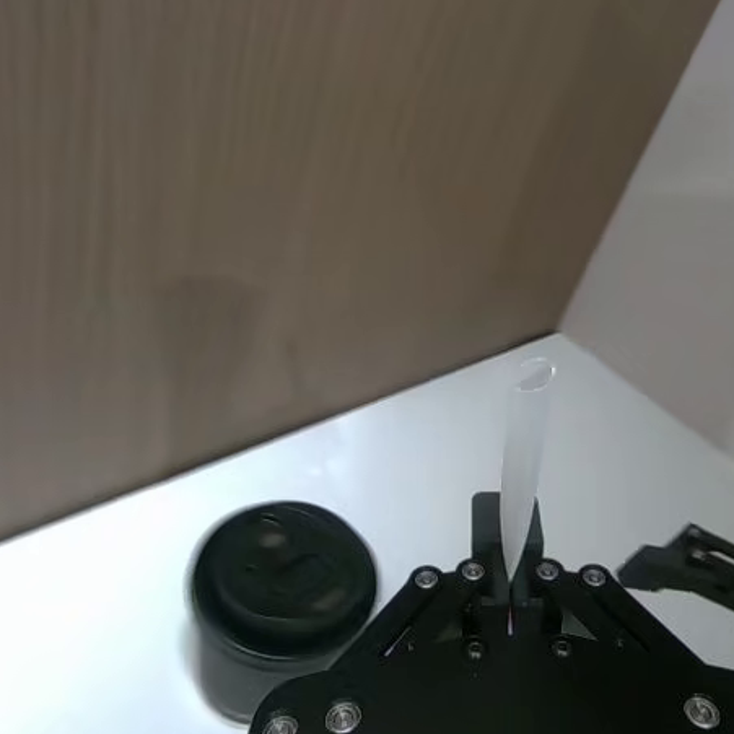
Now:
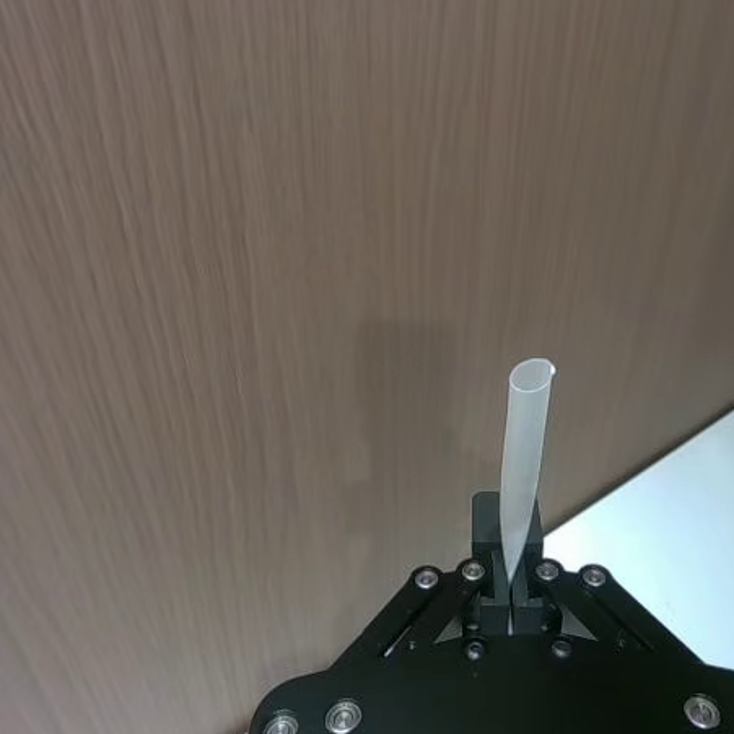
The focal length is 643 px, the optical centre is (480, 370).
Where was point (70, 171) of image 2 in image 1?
out of view
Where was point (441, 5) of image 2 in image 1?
out of view
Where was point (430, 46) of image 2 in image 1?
out of view
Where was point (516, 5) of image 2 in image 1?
out of view
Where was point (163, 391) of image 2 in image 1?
out of view
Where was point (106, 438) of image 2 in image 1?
out of view
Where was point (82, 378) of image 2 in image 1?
out of view
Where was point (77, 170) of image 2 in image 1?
out of view
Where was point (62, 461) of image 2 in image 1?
out of view
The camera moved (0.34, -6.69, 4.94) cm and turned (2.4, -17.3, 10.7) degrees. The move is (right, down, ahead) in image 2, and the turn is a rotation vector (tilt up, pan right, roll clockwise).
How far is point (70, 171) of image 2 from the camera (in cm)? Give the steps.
In image 1: out of view, so can't triangulate
Estimated depth ≈ 18.3 cm
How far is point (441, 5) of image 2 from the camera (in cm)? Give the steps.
In image 1: out of view, so can't triangulate
Estimated depth ≈ 23.7 cm
